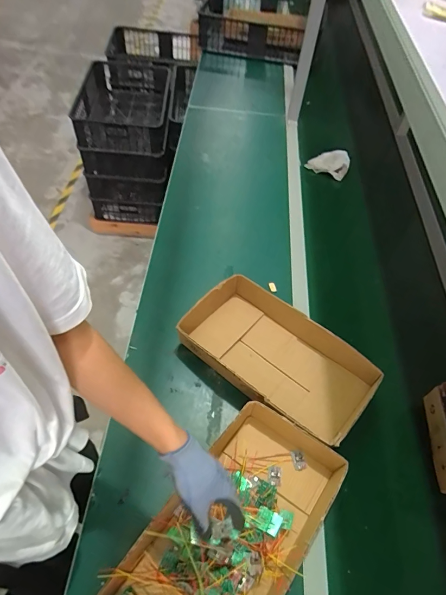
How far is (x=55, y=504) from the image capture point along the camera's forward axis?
42.7cm

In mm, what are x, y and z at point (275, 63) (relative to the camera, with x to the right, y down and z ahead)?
(238, -1027, 1783)

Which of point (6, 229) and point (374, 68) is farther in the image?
point (374, 68)

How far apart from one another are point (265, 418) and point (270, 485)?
134mm

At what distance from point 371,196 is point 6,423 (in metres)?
1.699

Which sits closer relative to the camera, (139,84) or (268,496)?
(268,496)

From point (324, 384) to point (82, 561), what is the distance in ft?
1.907

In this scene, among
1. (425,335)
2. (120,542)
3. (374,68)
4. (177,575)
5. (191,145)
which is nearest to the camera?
(177,575)

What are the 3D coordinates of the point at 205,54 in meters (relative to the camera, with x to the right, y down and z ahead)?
(-0.079, -1.078, 1.812)

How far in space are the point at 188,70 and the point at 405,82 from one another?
5.701 ft

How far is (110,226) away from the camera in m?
2.063

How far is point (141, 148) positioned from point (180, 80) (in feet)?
1.825

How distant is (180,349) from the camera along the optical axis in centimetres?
81.3

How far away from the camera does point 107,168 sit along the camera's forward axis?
1779mm

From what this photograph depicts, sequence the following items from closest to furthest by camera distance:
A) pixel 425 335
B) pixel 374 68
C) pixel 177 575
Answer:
1. pixel 177 575
2. pixel 425 335
3. pixel 374 68

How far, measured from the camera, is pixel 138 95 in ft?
6.646

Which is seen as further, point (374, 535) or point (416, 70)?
point (374, 535)

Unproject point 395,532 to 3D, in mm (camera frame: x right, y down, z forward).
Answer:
(329, 450, 603)

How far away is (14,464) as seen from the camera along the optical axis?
14.21 inches

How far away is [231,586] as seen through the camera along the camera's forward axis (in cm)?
48.5

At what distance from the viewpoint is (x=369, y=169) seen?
166.4cm

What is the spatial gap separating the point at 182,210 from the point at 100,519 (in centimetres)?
87.9

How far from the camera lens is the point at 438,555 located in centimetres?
57.4
